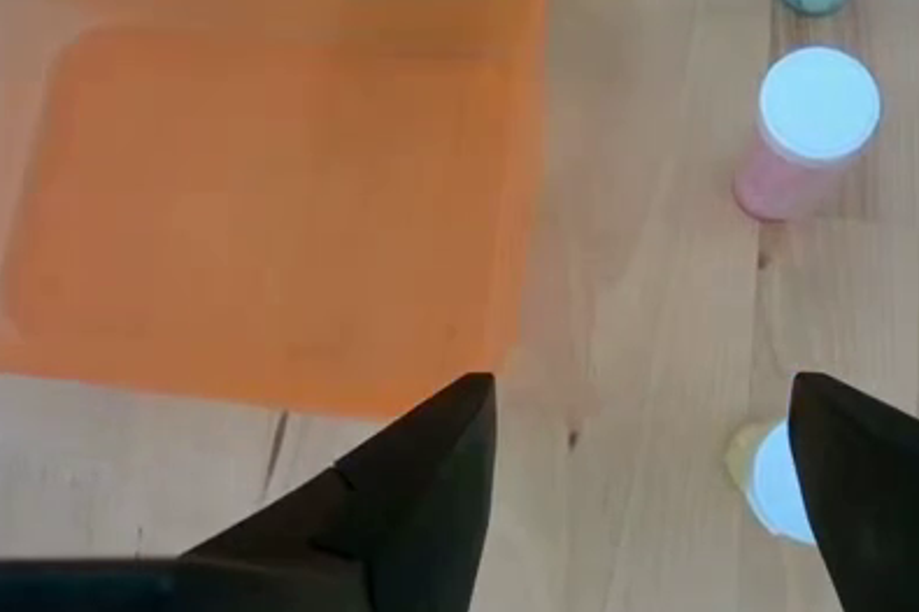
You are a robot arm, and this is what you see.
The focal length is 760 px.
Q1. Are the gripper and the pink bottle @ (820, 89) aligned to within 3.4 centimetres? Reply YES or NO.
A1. NO

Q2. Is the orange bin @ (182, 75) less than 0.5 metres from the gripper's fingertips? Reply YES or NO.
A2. YES

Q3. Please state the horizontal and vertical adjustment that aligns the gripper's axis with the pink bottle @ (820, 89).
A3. 1.8 inches to the right; 1.5 inches up

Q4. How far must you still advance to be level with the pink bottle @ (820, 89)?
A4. 3.0 inches

